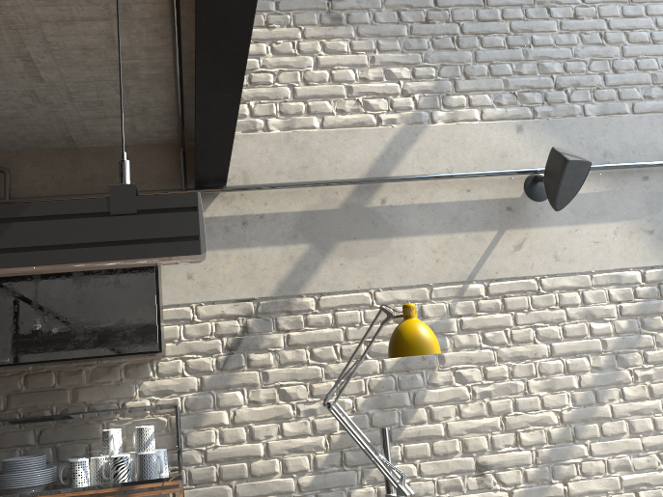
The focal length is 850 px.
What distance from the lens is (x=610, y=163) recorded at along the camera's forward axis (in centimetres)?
429

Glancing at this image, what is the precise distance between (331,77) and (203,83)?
1.69 m

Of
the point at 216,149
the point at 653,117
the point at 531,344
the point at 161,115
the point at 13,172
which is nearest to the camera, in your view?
the point at 216,149

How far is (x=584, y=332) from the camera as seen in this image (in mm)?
4138

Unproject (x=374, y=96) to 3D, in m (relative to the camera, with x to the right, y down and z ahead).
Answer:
(0.21, -0.75, 4.15)

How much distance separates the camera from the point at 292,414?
3.87 meters

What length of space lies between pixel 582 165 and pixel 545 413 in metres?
1.16

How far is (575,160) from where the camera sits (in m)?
3.91

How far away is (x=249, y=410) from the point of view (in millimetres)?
3848

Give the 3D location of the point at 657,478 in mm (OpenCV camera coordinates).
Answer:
(1513, 1059, 4090)

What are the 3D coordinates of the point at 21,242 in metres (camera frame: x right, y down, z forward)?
(-0.56, -0.01, 1.54)

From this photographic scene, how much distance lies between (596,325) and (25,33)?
291cm

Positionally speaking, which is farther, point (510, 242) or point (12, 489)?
point (510, 242)

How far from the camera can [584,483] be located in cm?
404

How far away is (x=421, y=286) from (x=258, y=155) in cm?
98

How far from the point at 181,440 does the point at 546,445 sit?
5.44 feet

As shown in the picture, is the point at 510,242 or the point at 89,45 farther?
the point at 510,242

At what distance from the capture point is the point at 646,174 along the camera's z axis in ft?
14.2

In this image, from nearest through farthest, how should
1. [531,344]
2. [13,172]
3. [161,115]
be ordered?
[161,115] → [13,172] → [531,344]

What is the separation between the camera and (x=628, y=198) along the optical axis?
4281 millimetres

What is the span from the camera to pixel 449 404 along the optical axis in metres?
4.00

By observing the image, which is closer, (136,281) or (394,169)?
(136,281)

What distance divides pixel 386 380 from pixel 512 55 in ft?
5.75
